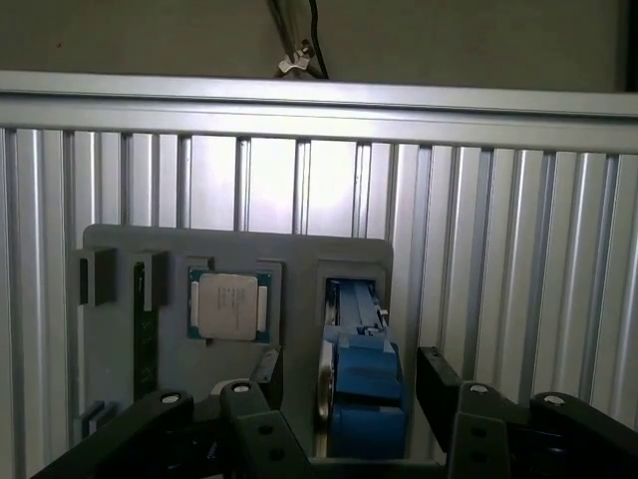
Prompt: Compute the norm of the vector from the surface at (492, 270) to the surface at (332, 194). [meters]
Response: About 0.118 meters, straight-line.

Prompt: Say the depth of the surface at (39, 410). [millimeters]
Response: Looks like 282 millimeters.

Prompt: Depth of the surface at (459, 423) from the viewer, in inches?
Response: Maybe 3.3 inches.

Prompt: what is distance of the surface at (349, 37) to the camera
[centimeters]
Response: The camera is 97.0 centimeters from the surface at (349, 37).

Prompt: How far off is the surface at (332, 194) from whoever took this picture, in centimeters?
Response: 25.9 centimeters.

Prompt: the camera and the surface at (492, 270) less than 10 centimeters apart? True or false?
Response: false

